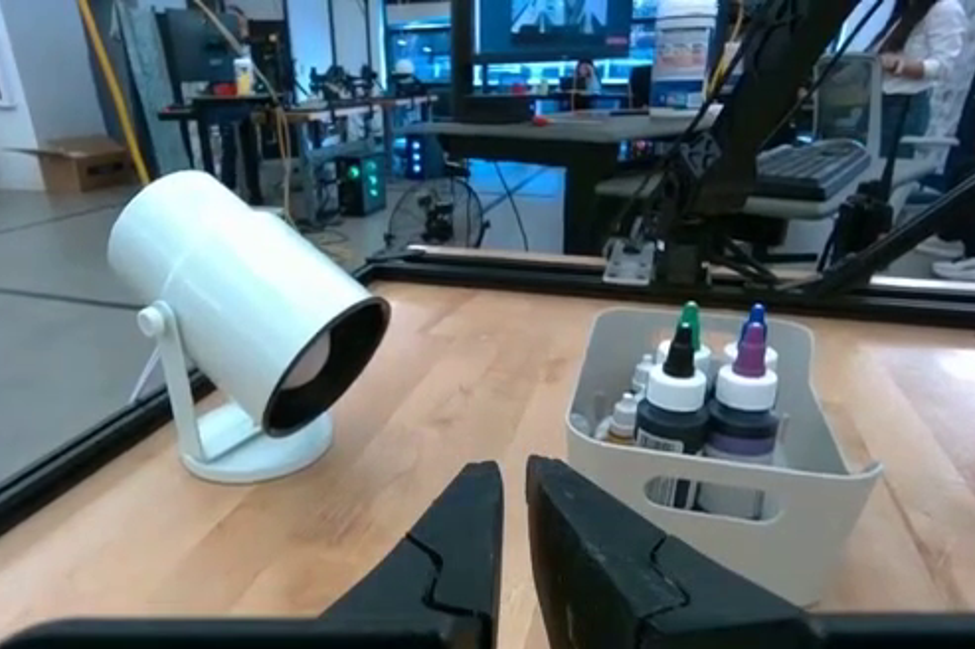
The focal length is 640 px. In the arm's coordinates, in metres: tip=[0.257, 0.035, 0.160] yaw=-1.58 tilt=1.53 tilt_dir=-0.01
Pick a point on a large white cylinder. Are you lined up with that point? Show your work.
Large white cylinder: pixel (281, 323)
Going straight down, the gripper lands: below the picture
Error right in the picture ≈ -0.105 m
Error up in the picture ≈ 0.246 m
Picture right, in the arm's axes = (cos(yaw), sin(yaw)) = (cos(-1.58), sin(-1.58)) = (-0.009, -1.000)
Picture up, in the arm's axes = (-sin(yaw), cos(yaw)) = (1.000, -0.009)
Move = error right · picture right + error up · picture up = -0.105 · (-0.009, -1.000) + 0.246 · (1.000, -0.009) = (0.247, 0.103) m
Target = tip + move = (0.257, 0.035) + (0.247, 0.103) = (0.504, 0.138) m
Length of the move = √(0.247² + 0.103²) = 0.268 m
Lined up (within 0.02 m)? 0.268 ≥ 0.02, so no
